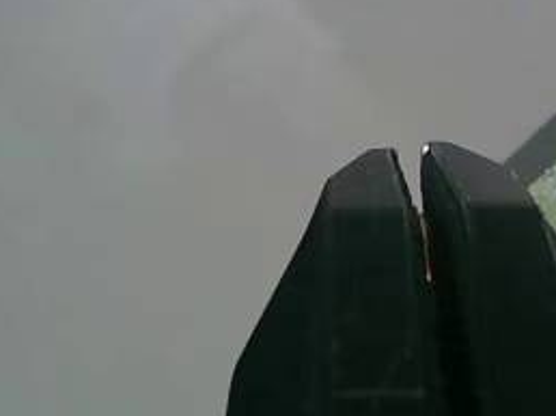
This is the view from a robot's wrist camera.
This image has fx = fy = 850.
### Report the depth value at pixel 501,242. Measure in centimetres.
7.5 cm

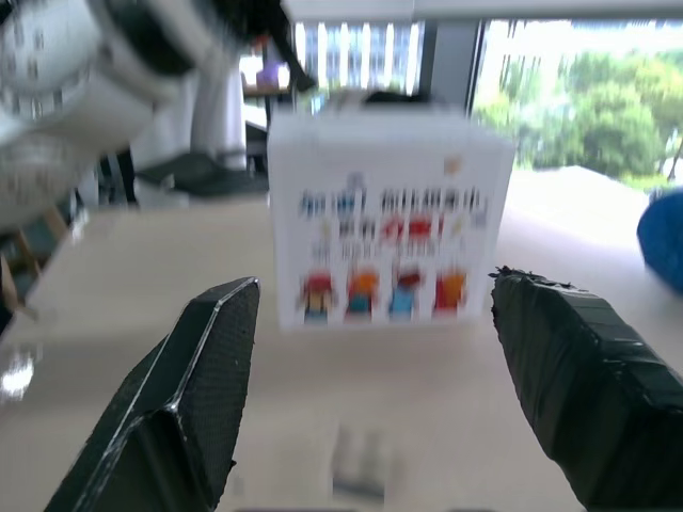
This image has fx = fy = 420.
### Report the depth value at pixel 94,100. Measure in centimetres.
20.3 cm

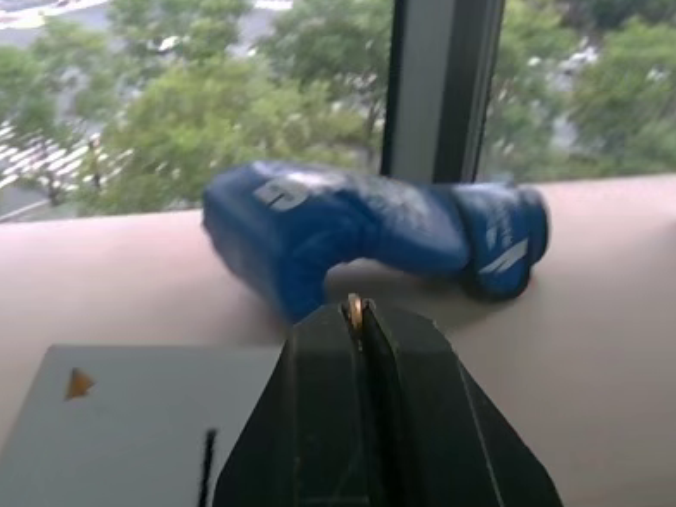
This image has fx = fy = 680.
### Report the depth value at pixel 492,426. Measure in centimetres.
6.9 cm

